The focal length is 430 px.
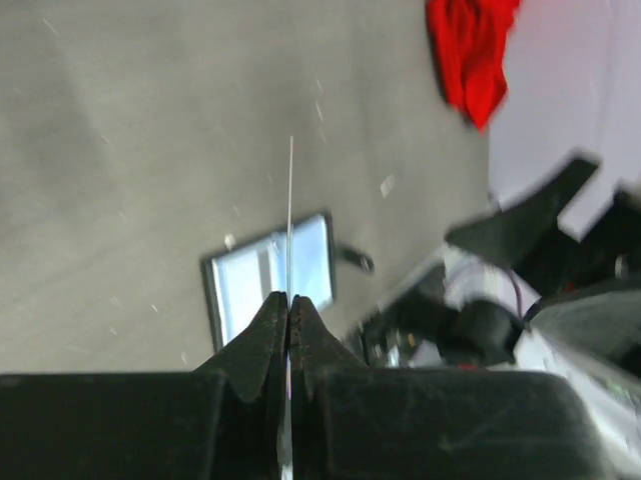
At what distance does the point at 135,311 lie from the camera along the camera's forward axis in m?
0.319

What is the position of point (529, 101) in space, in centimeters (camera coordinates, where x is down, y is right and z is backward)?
(-20.9, 31.4, -67.1)

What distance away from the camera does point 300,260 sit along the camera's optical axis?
0.436 metres

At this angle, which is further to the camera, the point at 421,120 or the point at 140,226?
the point at 421,120

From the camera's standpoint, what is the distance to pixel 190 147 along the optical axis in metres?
0.325

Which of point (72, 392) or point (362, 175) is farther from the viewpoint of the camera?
point (362, 175)

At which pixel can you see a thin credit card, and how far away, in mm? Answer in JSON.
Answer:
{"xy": [290, 200], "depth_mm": 415}

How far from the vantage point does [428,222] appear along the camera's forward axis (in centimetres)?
62.7

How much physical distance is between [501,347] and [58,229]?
463 millimetres

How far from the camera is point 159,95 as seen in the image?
0.976 feet

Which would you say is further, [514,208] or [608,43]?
[608,43]

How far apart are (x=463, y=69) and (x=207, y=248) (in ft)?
1.363

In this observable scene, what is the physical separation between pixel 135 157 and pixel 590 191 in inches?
25.75

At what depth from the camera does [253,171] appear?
375 millimetres

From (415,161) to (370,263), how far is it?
6.70 inches

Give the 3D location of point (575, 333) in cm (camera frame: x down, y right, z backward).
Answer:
(4.8, 13.1, -22.9)

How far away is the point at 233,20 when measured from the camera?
32.7 cm

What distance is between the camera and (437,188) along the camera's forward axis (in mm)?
622
